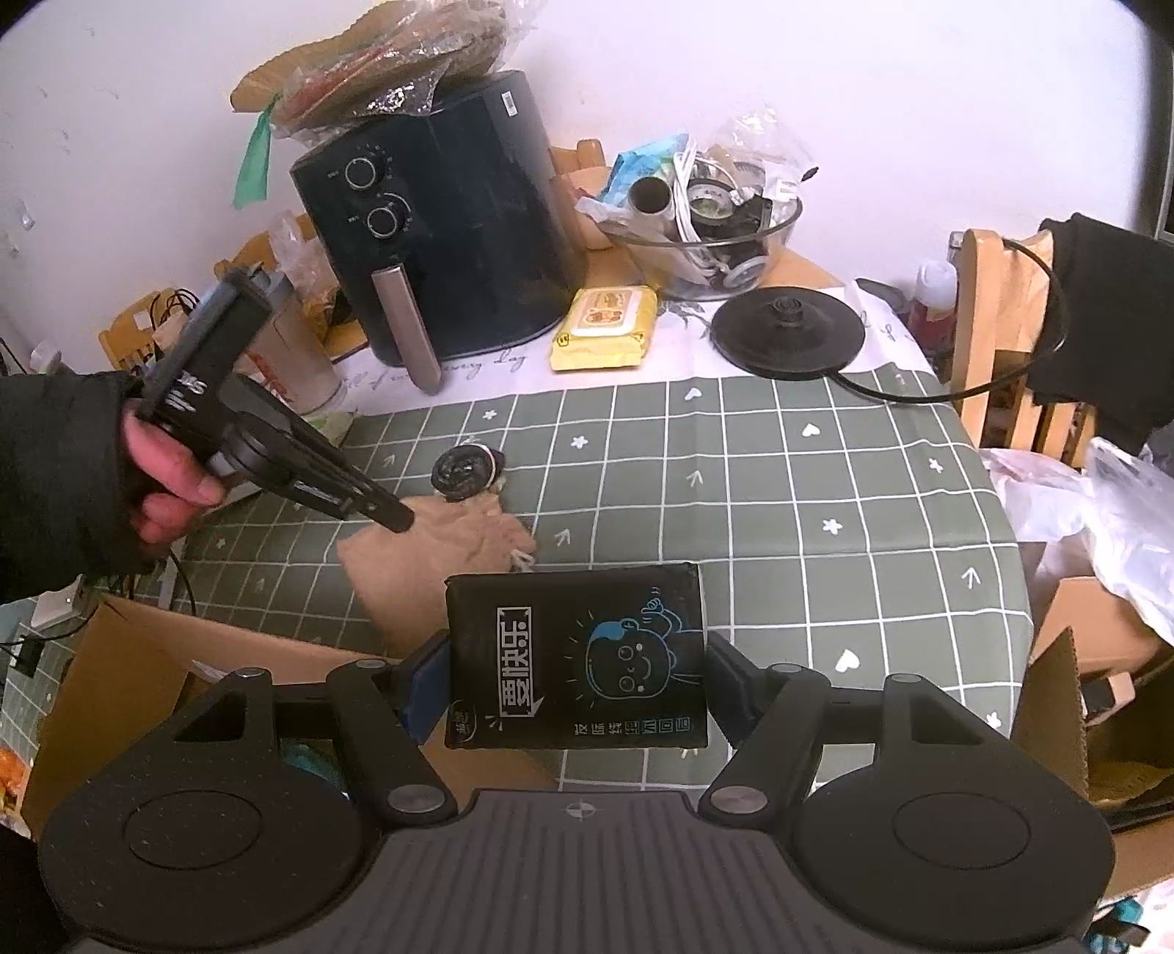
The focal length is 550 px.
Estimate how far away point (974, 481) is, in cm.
33.7
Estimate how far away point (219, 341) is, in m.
0.210
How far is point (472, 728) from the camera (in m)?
0.120
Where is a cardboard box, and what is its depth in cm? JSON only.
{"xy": [140, 660], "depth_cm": 26.0}
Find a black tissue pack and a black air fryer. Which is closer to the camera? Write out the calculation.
Black tissue pack: at (577, 657), depth ≈ 12.4 cm
Black air fryer: at (450, 253), depth ≈ 47.6 cm
Depths: 12.4 < 47.6
Closer: black tissue pack
